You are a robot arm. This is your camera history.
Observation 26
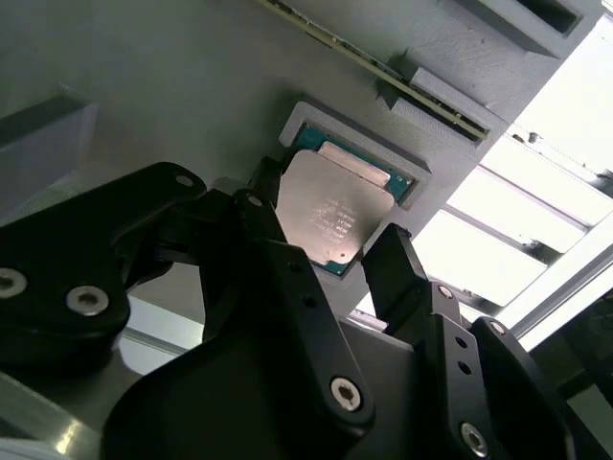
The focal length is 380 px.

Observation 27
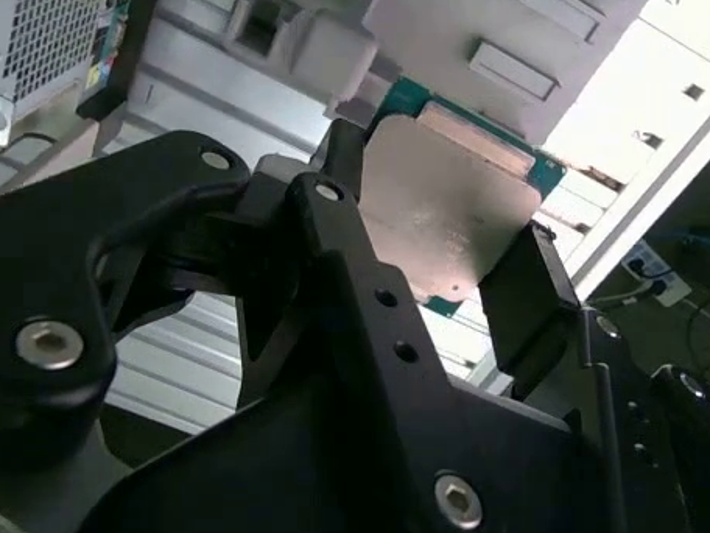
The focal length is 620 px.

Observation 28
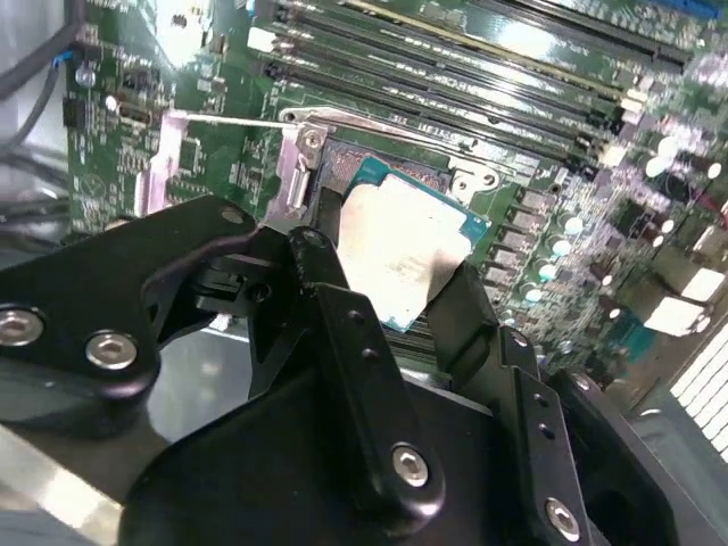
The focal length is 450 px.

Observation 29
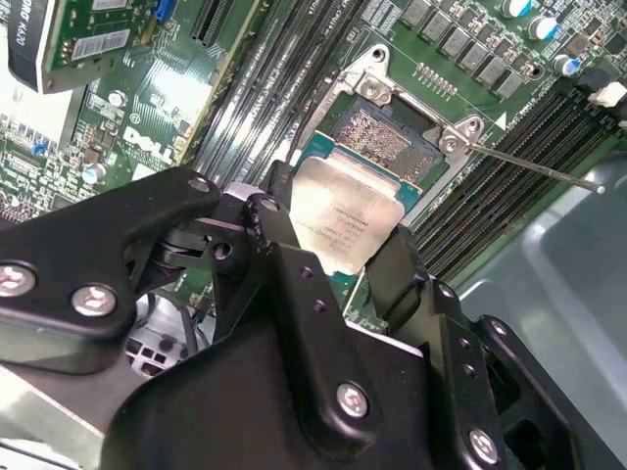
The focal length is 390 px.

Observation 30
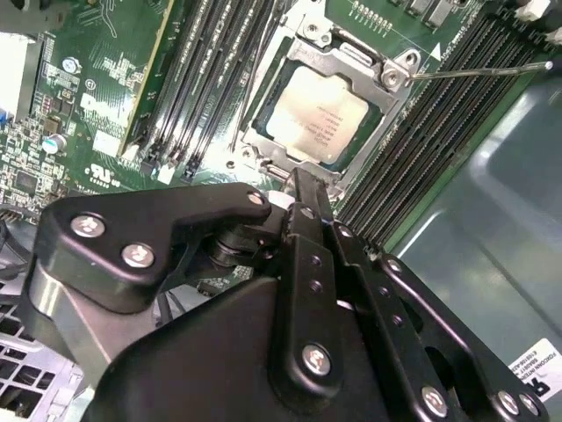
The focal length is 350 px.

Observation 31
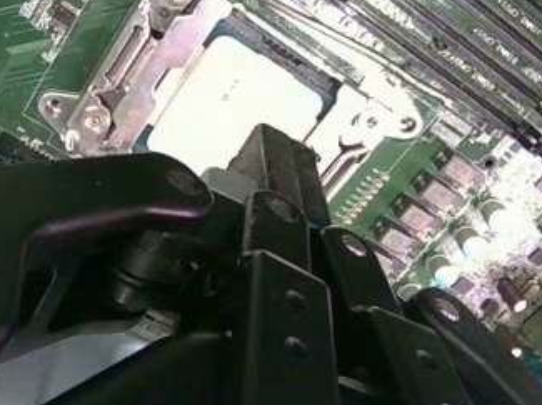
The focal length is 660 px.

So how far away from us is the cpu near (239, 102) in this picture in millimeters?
I'd say 197 millimetres.

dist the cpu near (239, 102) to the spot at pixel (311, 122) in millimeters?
Best guess: 23 millimetres.

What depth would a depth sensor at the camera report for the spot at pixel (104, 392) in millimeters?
I'd say 72 millimetres.

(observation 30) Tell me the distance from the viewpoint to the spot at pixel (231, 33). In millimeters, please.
The depth is 169 millimetres.

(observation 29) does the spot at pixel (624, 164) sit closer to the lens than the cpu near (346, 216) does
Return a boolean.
False

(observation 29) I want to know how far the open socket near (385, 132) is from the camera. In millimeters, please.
It's roughly 184 millimetres from the lens.

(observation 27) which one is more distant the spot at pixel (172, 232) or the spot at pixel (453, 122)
It's the spot at pixel (453, 122).

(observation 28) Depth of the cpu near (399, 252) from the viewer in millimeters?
The camera is 147 millimetres from the cpu near (399, 252).

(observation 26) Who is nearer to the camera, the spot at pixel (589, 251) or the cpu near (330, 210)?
The nearer one is the cpu near (330, 210).

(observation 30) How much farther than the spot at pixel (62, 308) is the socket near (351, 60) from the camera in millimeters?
98 millimetres behind.

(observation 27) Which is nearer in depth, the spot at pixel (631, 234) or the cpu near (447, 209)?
That's the cpu near (447, 209).

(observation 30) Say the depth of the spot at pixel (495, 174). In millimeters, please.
About 185 millimetres from the camera.

